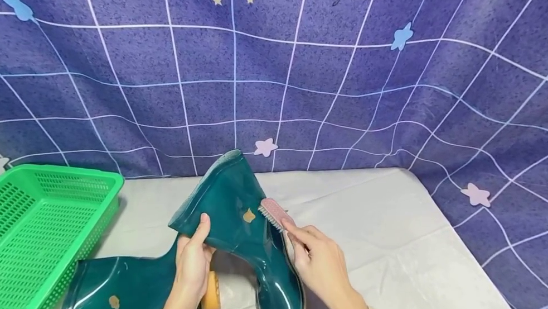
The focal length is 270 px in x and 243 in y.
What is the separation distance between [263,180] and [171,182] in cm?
24.7

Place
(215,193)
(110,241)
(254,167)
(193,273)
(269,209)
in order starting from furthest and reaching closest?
(254,167) > (110,241) > (269,209) > (215,193) > (193,273)

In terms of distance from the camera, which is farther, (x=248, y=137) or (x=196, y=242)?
(x=248, y=137)

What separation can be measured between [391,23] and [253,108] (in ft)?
1.008

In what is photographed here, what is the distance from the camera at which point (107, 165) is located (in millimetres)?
670

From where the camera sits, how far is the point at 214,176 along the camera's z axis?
0.436 m

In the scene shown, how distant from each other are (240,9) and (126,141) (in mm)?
427

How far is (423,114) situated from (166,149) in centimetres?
62.2

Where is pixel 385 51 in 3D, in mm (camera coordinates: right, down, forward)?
(198, -205, 470)

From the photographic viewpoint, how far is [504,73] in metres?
0.468

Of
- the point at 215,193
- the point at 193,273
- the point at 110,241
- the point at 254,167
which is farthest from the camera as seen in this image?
the point at 254,167

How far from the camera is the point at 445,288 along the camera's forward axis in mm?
560

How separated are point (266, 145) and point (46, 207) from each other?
1.812 ft

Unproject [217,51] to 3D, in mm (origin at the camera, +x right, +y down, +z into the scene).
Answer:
(-103, -206, 468)

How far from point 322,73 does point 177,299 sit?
0.454 metres

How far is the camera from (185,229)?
0.403m

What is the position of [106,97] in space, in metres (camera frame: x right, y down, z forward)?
(-0.327, -0.122, 0.506)

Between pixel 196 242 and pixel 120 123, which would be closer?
pixel 196 242

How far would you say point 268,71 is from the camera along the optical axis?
505 mm

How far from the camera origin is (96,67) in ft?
1.427

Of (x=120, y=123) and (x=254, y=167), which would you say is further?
(x=254, y=167)

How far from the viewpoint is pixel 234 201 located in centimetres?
46.7

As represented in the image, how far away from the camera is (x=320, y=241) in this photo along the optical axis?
1.427 feet
